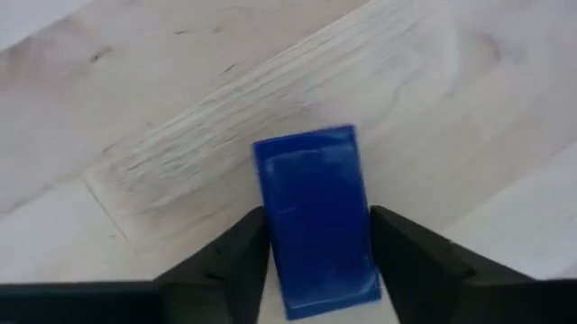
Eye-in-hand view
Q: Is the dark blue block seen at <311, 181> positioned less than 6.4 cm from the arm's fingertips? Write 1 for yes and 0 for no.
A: 1
